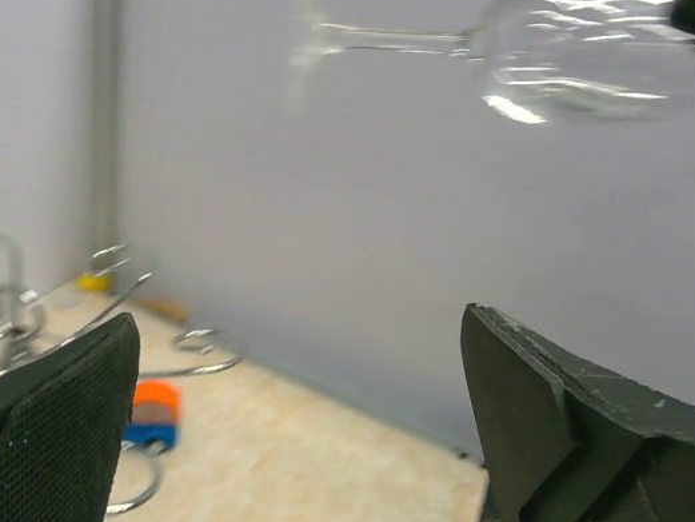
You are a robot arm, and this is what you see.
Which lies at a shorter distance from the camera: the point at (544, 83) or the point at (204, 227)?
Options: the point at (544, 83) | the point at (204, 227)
the point at (544, 83)
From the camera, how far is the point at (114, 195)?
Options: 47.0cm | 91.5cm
91.5cm
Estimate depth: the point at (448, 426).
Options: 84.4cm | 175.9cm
84.4cm
